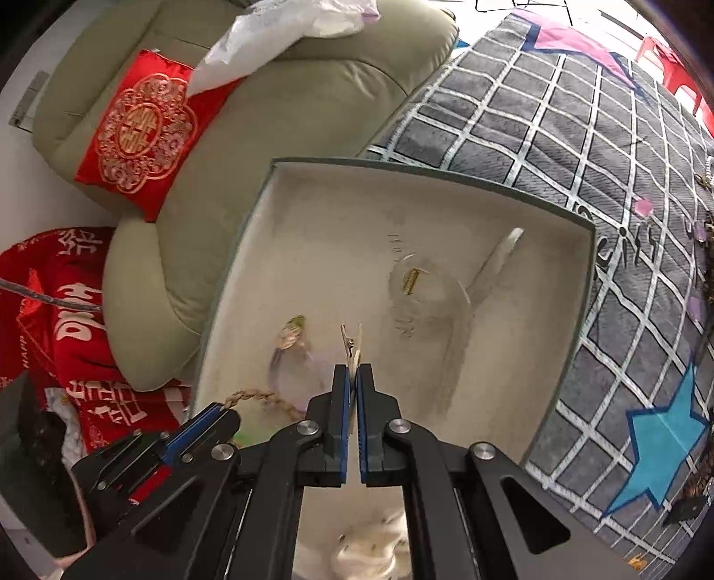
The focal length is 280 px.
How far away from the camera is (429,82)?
16.7cm

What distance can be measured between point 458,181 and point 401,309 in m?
0.08

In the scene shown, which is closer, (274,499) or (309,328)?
(274,499)

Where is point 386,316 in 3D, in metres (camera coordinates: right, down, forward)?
(0.021, 0.007, 0.157)

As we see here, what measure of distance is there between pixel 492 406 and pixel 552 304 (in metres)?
0.06

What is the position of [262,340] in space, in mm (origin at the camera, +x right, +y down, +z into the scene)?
(-63, 26, 190)

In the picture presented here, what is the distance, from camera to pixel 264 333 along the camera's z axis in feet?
0.62

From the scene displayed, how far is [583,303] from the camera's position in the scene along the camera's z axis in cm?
9.2

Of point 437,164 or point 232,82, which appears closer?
point 437,164

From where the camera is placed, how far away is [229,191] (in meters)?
0.37

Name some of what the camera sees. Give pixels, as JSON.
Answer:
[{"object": "metal clip", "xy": [351, 345]}]

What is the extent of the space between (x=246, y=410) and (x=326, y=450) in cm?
14.2

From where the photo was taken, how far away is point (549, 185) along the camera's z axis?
12.7 centimetres

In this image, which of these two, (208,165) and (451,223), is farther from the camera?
(208,165)

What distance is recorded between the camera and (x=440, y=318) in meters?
0.14

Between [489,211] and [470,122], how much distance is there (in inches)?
3.23

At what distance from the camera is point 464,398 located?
135 mm

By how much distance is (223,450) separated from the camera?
0.215 feet
